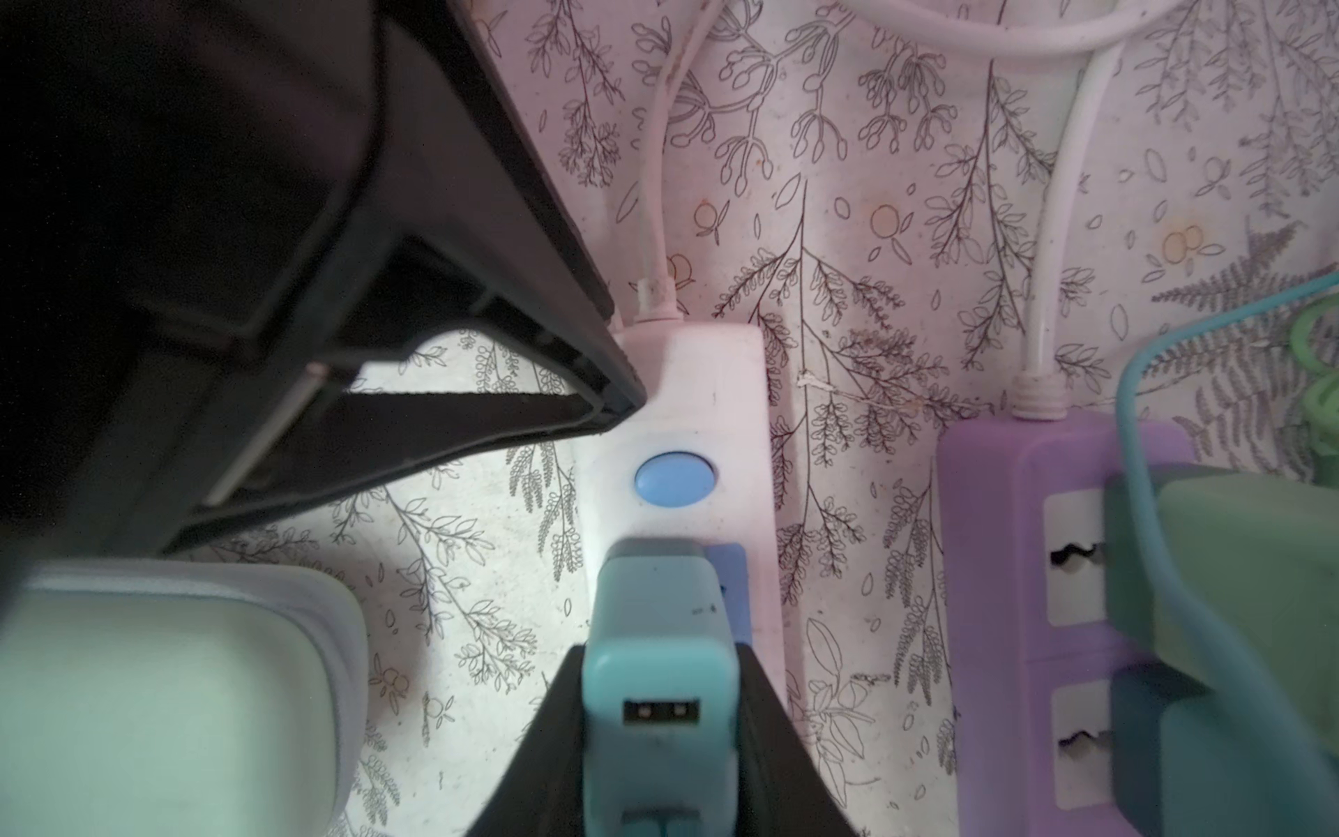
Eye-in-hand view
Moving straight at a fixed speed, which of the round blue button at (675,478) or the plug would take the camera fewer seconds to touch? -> The plug
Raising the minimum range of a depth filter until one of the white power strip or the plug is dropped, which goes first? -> The plug
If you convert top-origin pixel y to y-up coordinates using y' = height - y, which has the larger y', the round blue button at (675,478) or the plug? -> The round blue button
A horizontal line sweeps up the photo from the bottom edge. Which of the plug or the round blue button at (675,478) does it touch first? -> The plug
